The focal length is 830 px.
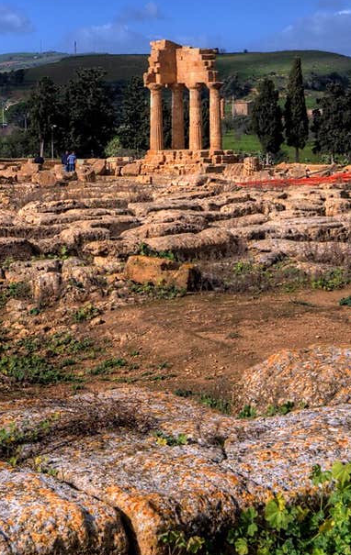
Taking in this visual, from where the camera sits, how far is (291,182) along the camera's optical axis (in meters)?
29.8

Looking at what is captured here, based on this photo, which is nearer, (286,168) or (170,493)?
(170,493)

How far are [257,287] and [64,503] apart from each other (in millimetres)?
9345

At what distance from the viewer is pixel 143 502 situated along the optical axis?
4.27 meters

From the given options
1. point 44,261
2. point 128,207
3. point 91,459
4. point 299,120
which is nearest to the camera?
point 91,459

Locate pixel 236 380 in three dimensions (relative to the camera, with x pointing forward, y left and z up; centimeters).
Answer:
(867, -63, -105)

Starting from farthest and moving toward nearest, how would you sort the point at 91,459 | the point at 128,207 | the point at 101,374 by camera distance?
the point at 128,207
the point at 101,374
the point at 91,459

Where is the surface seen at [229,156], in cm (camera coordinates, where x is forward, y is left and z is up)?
(4023, -263, 594)

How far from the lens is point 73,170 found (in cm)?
3819

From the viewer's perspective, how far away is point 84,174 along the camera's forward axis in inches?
1477

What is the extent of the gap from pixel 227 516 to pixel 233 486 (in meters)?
0.21

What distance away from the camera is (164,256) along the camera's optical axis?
14927 mm

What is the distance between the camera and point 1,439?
17.6ft

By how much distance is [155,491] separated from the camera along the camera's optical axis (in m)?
4.42

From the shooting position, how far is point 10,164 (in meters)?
40.3

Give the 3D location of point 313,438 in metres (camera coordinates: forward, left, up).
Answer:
(5.29, -0.87, -1.00)

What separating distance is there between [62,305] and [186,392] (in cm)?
436

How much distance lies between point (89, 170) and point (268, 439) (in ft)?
110

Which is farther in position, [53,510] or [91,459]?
[91,459]

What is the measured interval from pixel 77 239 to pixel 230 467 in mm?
11400

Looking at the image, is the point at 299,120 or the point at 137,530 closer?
the point at 137,530

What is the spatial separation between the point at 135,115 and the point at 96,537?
182 feet

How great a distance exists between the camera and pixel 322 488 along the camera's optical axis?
4.66m
